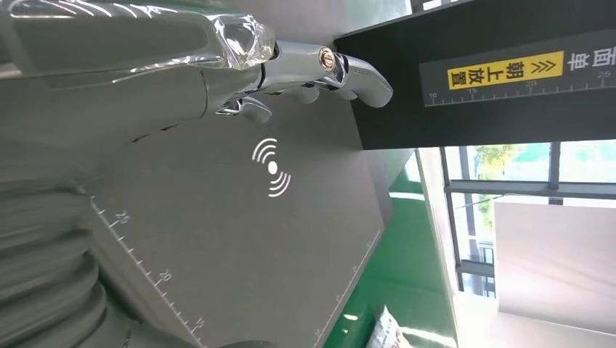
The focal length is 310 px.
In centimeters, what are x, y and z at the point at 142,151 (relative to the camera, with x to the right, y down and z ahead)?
(-10.3, -1.6, 19.3)

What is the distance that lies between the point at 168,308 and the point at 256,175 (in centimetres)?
11.9

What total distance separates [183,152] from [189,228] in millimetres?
53

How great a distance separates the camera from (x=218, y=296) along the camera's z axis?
0.768 ft

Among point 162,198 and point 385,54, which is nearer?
point 162,198

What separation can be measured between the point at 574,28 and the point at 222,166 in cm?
29.3

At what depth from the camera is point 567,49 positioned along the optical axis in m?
0.249

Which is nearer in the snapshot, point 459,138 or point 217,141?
point 217,141

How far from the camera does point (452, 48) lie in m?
0.294

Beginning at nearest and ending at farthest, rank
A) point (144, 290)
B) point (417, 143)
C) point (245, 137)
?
point (144, 290) → point (245, 137) → point (417, 143)

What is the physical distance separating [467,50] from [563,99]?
9.1 centimetres

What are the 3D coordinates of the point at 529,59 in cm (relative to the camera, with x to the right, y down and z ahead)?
(18.9, -10.1, 26.5)

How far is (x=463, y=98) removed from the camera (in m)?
0.310

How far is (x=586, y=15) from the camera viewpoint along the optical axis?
0.234 metres

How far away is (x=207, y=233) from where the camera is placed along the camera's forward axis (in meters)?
0.229

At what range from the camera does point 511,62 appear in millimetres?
274

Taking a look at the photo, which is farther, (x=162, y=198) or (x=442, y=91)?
(x=442, y=91)

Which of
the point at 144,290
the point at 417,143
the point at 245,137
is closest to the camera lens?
the point at 144,290

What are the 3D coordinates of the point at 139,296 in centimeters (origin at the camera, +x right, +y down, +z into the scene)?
(-10.2, 7.2, 18.6)

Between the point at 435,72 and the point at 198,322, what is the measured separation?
0.306 metres

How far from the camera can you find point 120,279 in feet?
0.586

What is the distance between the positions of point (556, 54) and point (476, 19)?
7.0 centimetres

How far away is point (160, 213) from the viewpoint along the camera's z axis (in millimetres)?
200
